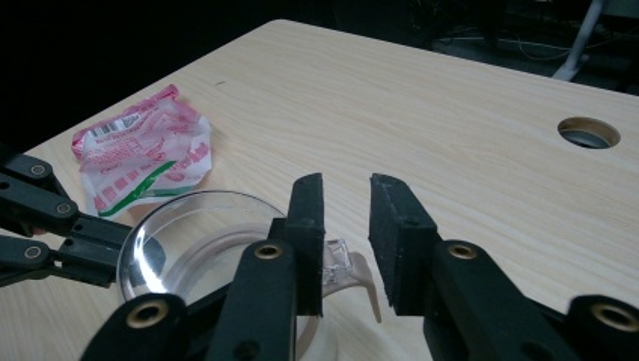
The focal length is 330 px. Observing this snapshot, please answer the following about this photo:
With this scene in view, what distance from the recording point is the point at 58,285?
281 millimetres

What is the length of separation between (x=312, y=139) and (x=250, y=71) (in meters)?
0.20

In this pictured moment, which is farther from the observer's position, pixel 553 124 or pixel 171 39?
pixel 171 39

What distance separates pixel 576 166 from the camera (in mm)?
289

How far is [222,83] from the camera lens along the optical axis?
0.49 m

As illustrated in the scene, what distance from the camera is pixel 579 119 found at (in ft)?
1.09

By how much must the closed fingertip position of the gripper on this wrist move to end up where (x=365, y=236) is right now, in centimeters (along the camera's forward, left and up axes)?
(15.8, -3.0, -3.8)

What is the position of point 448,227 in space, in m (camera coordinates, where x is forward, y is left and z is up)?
(0.265, -0.106, -0.038)

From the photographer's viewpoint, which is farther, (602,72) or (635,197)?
(602,72)

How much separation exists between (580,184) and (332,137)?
23.1 centimetres

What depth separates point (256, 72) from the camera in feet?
1.61

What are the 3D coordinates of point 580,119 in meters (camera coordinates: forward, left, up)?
(0.331, -0.268, 0.063)

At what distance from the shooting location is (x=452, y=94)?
0.39 metres

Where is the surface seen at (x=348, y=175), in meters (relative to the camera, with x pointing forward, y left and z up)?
(0.321, -0.030, 0.006)

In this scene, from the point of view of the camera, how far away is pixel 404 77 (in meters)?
0.42

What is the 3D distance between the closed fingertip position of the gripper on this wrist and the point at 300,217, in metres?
0.04

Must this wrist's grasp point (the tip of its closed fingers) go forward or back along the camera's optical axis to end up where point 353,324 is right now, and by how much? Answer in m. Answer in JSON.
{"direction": "forward", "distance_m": 0.113}

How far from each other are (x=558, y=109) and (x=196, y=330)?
40.9cm

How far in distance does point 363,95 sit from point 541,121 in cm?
19.4

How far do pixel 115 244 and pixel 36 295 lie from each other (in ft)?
0.68

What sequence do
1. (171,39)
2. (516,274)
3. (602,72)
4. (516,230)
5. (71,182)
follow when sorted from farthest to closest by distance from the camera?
(602,72), (171,39), (71,182), (516,230), (516,274)

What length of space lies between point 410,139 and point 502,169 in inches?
3.59

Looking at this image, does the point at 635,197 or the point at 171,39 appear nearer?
the point at 635,197

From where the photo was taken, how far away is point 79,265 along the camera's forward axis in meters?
0.14

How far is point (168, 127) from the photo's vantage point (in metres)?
0.38

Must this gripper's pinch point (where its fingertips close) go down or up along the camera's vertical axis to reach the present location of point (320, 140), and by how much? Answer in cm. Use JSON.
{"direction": "up", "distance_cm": 5.4}

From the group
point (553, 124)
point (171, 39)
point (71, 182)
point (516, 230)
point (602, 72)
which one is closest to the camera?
point (516, 230)
